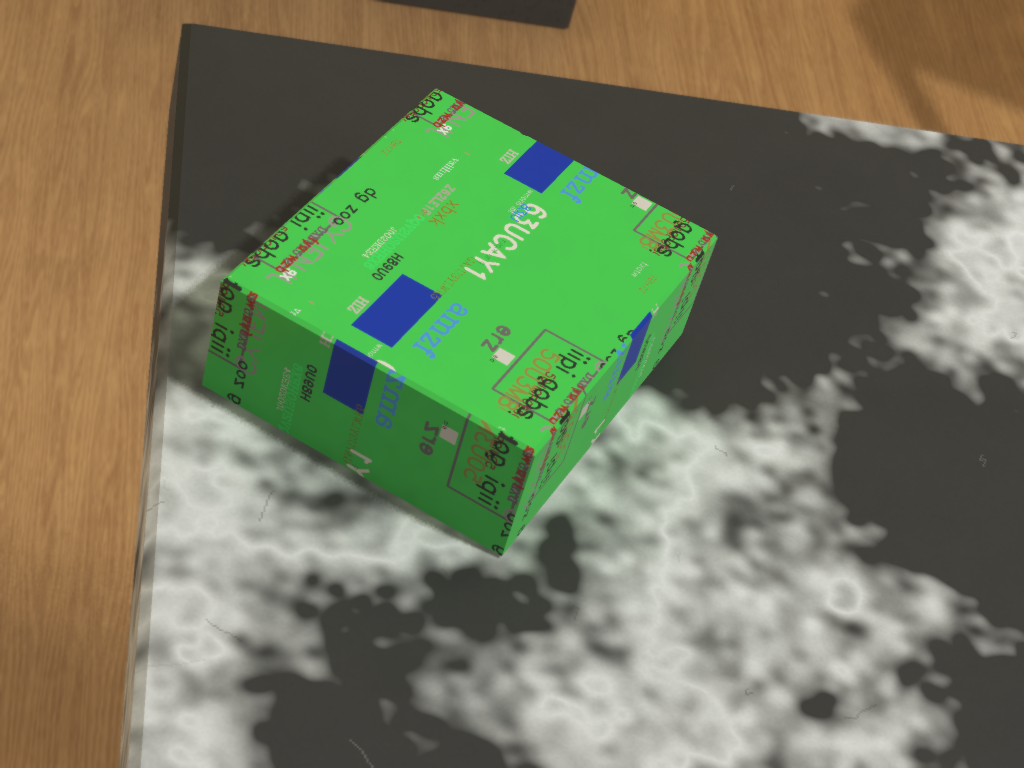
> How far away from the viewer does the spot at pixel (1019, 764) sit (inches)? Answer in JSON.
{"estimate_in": 17.1}
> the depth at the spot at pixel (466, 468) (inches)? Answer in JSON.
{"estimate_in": 17.0}
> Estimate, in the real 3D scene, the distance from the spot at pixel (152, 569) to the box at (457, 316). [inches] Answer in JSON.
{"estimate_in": 3.0}
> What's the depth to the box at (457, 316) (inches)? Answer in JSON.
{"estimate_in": 17.4}
